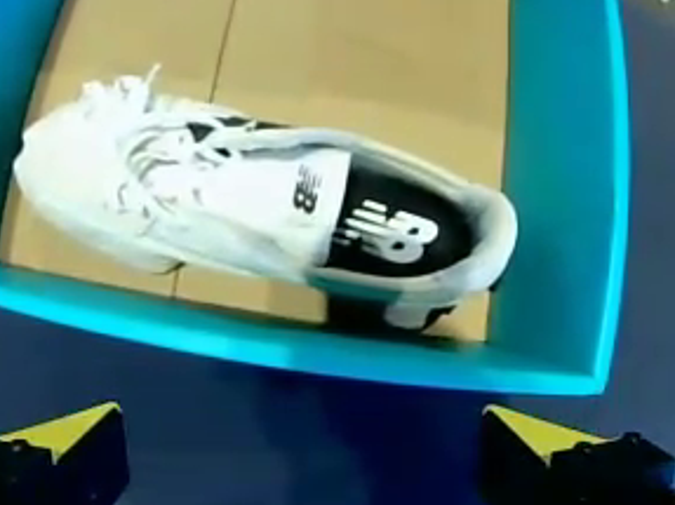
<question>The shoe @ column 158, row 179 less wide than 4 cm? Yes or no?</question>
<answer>no</answer>
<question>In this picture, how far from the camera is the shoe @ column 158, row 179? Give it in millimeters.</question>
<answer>I'd say 237 mm.</answer>
